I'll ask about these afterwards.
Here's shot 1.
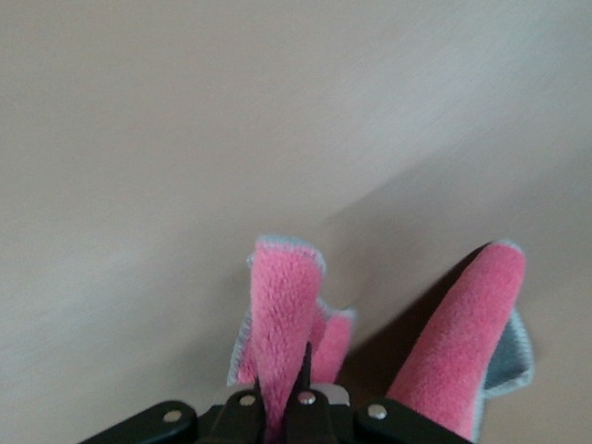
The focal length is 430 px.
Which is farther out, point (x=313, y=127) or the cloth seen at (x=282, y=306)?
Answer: point (x=313, y=127)
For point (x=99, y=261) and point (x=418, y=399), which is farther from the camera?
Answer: point (x=99, y=261)
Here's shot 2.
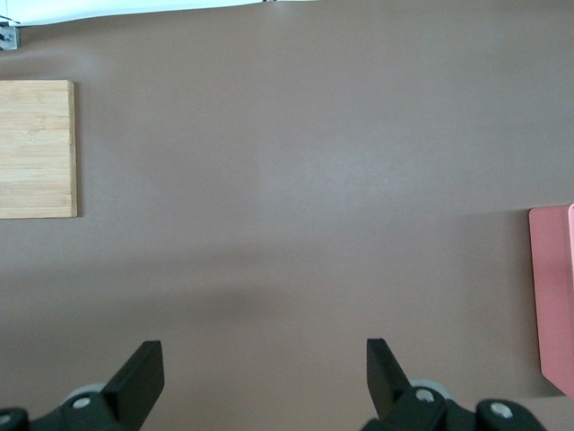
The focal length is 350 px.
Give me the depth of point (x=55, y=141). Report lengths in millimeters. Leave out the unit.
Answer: 603
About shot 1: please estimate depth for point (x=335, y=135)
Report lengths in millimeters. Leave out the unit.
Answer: 234
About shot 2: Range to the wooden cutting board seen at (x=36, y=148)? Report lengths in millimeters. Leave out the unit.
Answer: 603
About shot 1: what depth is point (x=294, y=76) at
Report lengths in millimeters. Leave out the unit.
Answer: 235
